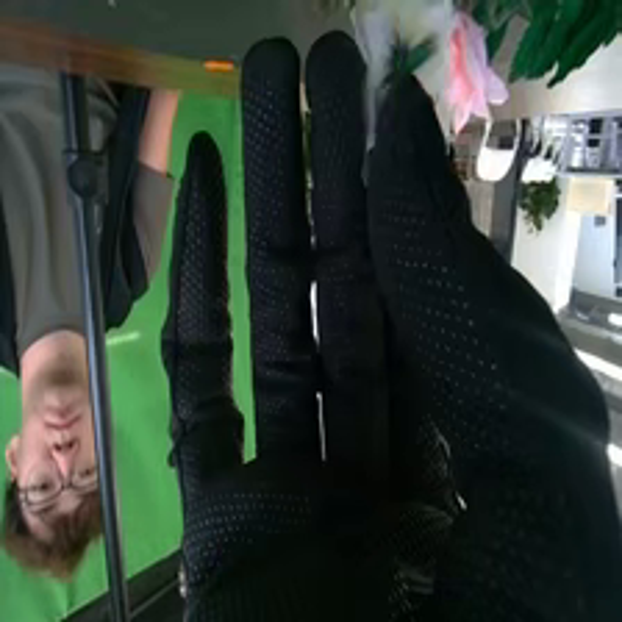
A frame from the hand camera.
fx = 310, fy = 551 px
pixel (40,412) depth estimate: 23.9 inches.
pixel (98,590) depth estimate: 48.0 inches.
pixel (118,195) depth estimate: 26.7 inches.
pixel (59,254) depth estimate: 24.6 inches.
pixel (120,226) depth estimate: 27.2 inches.
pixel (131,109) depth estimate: 26.6 inches.
